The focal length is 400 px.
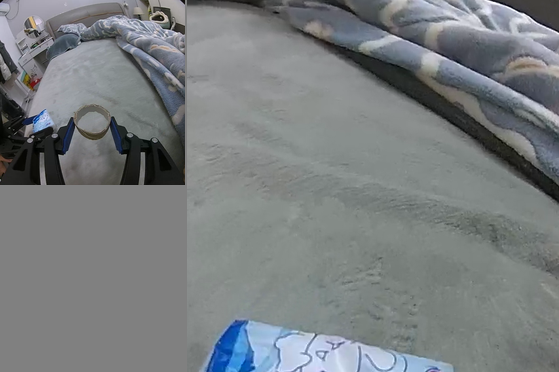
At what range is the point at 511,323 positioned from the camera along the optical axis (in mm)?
197

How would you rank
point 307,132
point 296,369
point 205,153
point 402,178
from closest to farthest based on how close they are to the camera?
point 296,369 → point 205,153 → point 402,178 → point 307,132

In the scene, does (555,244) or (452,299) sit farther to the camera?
(555,244)

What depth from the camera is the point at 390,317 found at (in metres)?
0.182

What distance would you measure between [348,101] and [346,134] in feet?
0.232

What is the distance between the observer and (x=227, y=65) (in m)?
0.412

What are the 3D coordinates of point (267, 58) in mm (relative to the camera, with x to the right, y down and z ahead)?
(-119, -158, 456)

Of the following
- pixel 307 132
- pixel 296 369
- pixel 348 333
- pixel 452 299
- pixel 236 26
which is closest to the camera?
pixel 296 369

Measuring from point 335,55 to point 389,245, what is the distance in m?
0.353

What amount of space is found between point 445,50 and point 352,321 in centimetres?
35.5

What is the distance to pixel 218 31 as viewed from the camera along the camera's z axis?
0.535 m

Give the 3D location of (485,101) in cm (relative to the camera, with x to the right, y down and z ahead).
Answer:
(10.9, -8.6, 38.0)

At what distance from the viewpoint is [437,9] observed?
47.0cm

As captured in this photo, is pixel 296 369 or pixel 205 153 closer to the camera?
pixel 296 369

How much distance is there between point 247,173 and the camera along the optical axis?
0.251 meters

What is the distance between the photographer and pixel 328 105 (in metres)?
0.365

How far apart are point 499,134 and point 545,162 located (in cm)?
5.2

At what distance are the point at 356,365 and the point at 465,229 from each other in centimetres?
16.3

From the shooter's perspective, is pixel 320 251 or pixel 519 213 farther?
pixel 519 213

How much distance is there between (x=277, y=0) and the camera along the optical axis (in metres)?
0.693

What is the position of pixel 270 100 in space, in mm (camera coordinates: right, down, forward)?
(-89, -81, 352)

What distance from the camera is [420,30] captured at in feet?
1.486

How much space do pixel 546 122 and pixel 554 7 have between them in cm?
177.4
